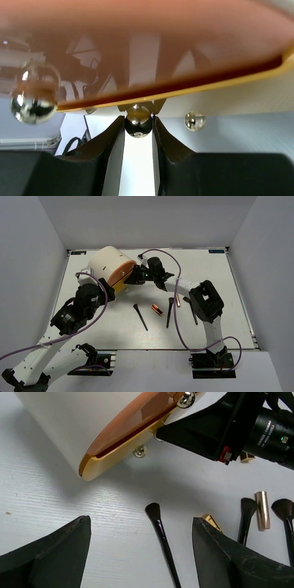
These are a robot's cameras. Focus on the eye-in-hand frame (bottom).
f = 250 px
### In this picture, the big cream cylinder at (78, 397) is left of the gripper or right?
left

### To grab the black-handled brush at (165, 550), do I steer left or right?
right

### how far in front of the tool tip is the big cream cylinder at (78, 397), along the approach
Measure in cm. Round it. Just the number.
13

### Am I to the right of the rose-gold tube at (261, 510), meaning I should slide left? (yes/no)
no

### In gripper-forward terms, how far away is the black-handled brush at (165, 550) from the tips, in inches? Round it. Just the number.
5

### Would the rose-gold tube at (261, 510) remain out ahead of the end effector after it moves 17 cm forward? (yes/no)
yes

